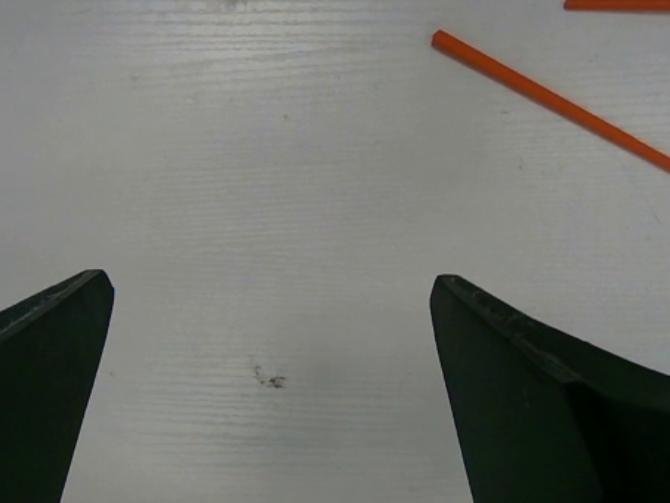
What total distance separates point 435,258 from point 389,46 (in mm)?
101

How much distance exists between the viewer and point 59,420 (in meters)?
0.12

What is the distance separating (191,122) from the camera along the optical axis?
0.887ft

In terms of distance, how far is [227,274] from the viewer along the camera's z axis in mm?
280

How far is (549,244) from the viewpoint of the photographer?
278 millimetres

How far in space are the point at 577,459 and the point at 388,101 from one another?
8.39 inches

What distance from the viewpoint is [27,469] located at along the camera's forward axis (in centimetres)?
10.3

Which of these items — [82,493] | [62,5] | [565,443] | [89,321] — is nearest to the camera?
[565,443]

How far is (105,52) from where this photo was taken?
266mm

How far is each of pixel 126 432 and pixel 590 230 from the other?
0.25 metres

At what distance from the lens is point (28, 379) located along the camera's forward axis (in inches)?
4.02

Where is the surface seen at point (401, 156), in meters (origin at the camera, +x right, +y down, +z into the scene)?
(0.031, -0.045, 0.273)

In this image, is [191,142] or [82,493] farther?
[82,493]

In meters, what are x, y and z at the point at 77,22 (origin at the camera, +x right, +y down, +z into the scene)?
(-0.124, -0.110, 0.264)

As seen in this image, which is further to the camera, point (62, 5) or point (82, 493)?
point (82, 493)

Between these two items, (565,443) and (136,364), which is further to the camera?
(136,364)

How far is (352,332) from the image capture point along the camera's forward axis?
0.931 feet

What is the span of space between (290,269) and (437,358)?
3.24 inches

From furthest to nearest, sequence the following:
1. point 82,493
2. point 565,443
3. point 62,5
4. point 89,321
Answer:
point 82,493, point 62,5, point 89,321, point 565,443

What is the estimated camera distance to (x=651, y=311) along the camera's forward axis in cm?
28.2

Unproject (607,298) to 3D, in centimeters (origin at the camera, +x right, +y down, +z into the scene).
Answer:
(12.7, 2.1, 28.1)

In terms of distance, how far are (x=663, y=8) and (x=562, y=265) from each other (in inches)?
4.88

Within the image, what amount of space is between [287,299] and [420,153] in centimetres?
9.4
